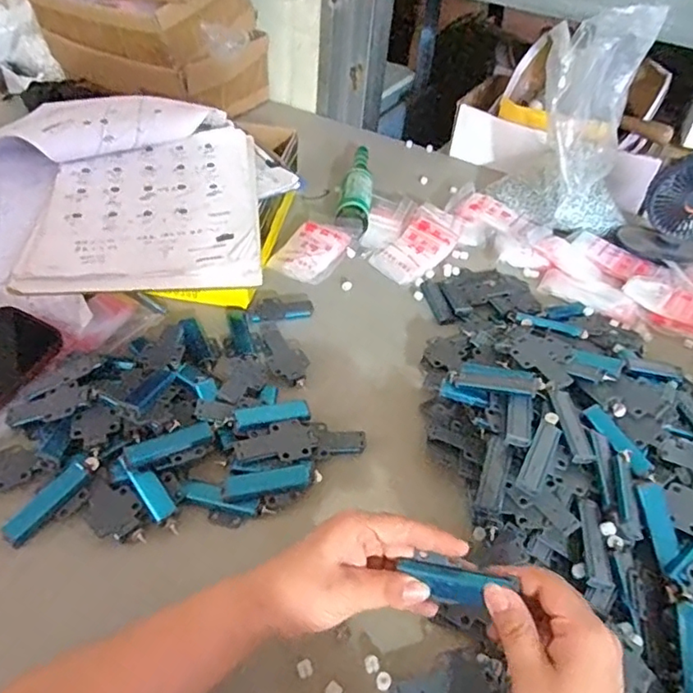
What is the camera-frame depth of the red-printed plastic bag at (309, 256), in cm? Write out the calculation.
Edges: (336, 226), (289, 278)
Real size across the line of sight ≈ 9.6 cm
Size in the image = √((336 - 289)² + (278 - 226)²) = 70 px
Focal length ≈ 570 px
Depth = focal length × real size / size in the image = 570 × 9.6 / 70 = 78.2 cm
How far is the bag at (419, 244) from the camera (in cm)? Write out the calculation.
Edges: (450, 214), (388, 278)
Real size across the line of sight ≈ 12.7 cm
Size in the image = √((450 - 388)² + (278 - 214)²) = 89 px
Depth = focal length × real size / size in the image = 570 × 12.7 / 89 = 81.3 cm
